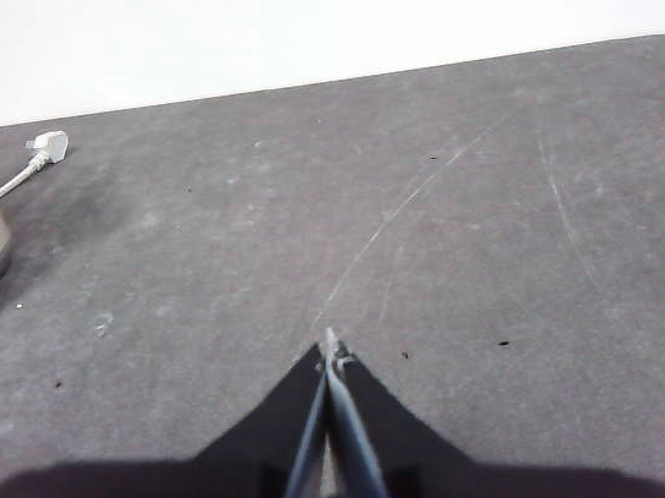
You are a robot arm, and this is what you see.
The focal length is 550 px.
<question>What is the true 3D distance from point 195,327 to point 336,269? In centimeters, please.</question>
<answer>About 10.1 centimeters</answer>
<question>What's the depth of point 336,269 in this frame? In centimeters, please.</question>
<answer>About 38.1 centimeters</answer>
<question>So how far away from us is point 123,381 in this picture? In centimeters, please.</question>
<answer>About 31.5 centimeters</answer>
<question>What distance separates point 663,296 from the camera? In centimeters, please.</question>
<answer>About 31.8 centimeters</answer>
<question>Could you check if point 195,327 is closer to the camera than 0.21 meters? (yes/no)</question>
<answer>No</answer>
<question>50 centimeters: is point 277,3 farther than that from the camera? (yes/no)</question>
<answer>Yes</answer>
